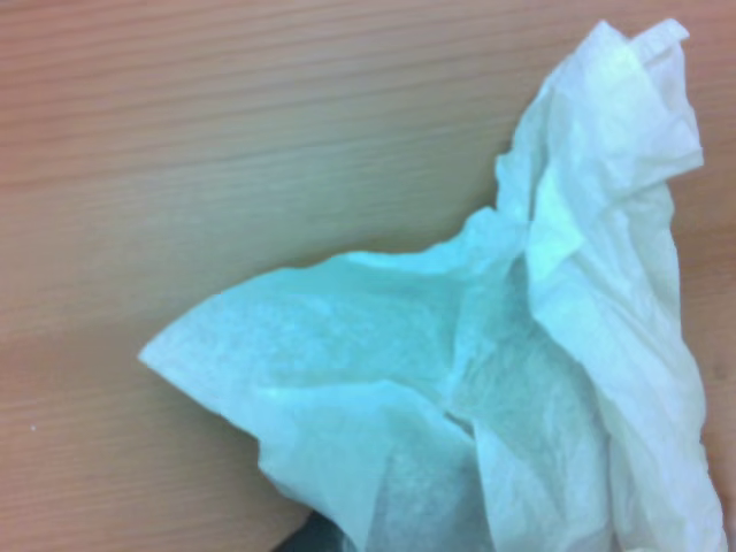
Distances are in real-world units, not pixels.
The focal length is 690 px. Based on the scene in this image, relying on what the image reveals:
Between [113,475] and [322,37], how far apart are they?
97 mm

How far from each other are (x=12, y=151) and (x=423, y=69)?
0.270ft

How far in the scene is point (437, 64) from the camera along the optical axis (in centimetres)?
13.8

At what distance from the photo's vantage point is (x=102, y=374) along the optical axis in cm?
13.9

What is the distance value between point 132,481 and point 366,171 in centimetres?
7.8

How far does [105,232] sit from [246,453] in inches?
2.07

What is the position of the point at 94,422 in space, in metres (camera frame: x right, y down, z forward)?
(-0.057, 0.029, 0.140)

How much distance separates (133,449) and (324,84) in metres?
0.08

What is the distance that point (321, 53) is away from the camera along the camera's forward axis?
13.7 cm

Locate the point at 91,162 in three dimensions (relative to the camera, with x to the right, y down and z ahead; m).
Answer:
(-0.056, -0.023, 0.136)

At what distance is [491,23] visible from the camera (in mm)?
138

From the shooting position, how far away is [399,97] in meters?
0.14

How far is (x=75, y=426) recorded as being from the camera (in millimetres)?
140

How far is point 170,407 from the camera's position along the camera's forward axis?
0.14 meters

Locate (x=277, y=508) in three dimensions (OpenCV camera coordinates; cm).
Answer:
(-2.0, 4.7, 14.2)

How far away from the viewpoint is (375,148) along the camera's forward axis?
0.455ft

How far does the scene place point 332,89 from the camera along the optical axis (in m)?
0.14

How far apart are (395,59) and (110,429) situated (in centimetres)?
9.4
